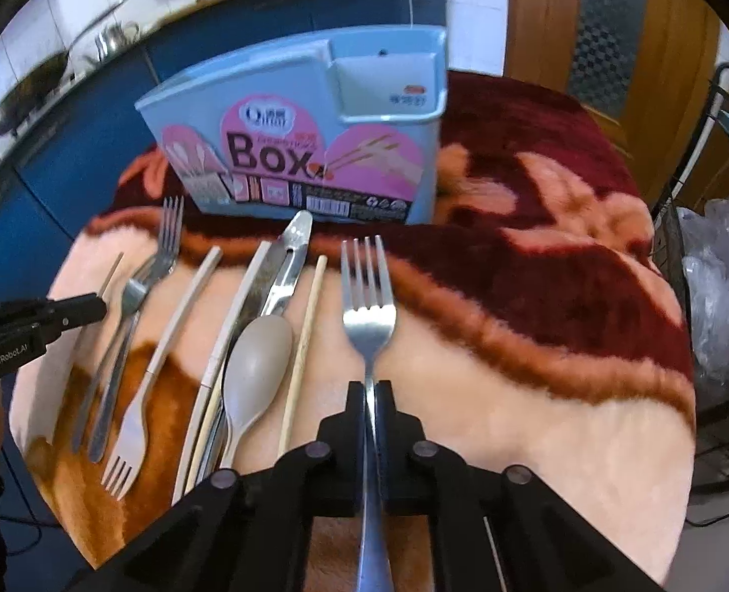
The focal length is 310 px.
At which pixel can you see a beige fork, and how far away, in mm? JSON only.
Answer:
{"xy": [131, 440], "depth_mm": 119}

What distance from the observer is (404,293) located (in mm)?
149

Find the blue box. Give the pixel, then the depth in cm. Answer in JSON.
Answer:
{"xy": [315, 115], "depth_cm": 12.4}

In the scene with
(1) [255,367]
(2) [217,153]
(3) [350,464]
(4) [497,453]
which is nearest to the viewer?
(3) [350,464]

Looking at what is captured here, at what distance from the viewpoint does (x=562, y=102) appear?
10.49 inches

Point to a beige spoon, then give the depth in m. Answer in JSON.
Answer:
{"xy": [258, 361], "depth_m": 0.131}

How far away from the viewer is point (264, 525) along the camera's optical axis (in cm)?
4.8

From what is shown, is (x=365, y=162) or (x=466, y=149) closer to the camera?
(x=365, y=162)

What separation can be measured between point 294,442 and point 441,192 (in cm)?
18.3

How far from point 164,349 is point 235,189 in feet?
0.35

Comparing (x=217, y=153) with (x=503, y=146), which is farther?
(x=503, y=146)

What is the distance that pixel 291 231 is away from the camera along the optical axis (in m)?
0.17

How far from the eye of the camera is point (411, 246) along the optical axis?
0.539ft

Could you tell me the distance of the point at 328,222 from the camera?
184mm

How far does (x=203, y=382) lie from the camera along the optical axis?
5.13 inches

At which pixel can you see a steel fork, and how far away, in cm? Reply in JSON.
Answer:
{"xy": [369, 325], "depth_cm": 13.8}

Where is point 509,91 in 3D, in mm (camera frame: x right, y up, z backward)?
(174, 251, -278)

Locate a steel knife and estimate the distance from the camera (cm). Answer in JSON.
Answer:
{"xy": [290, 260], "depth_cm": 16.6}

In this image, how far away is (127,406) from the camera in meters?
0.13

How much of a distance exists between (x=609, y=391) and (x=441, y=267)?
0.11 m

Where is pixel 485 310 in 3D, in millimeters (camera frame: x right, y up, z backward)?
(58, -7, -139)

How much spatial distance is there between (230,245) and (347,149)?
0.321 feet
